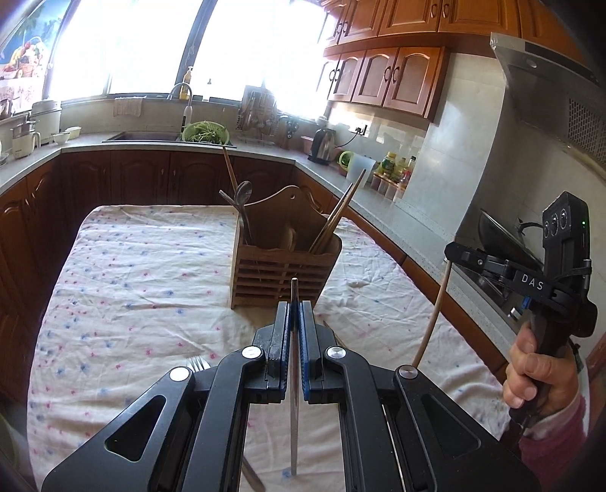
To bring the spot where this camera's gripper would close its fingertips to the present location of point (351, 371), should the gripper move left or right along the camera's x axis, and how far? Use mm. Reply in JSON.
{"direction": "right", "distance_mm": 20}

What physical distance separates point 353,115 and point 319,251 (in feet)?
5.696

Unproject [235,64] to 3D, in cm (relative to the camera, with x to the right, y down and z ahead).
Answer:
(-44.9, -147.9, 140.6)

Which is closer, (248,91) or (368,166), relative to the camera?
(368,166)

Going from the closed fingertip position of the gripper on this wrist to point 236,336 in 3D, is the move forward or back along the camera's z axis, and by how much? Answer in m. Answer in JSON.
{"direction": "forward", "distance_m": 0.177}

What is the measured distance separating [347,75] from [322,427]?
177.1 centimetres

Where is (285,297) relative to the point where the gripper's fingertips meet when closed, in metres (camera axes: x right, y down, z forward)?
(-0.009, 0.043, 0.235)

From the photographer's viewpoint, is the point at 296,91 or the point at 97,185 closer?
the point at 97,185

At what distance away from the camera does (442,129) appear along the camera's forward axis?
0.783m

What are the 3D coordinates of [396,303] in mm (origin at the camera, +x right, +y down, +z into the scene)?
(232, 122, 468)

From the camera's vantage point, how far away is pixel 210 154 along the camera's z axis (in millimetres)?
1130

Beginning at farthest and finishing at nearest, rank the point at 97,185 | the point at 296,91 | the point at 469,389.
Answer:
the point at 296,91 → the point at 97,185 → the point at 469,389

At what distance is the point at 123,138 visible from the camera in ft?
3.566

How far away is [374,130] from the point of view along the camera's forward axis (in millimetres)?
1454

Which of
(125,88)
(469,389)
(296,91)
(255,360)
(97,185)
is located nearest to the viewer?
(255,360)

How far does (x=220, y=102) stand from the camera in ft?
4.891

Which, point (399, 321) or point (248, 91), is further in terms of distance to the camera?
point (248, 91)

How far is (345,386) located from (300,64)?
224.2 cm

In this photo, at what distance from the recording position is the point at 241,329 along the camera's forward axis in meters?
0.320

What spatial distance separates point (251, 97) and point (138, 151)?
84.0cm

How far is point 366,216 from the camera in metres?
0.817

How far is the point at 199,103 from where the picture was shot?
1360 millimetres

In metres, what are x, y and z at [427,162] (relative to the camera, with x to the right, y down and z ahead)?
(0.617, -0.391, 0.883)

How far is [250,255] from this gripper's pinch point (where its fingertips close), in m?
0.184

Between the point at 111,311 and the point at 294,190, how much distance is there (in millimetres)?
332

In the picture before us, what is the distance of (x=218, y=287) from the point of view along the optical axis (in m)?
0.381

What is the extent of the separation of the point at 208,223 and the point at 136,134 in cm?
130.3
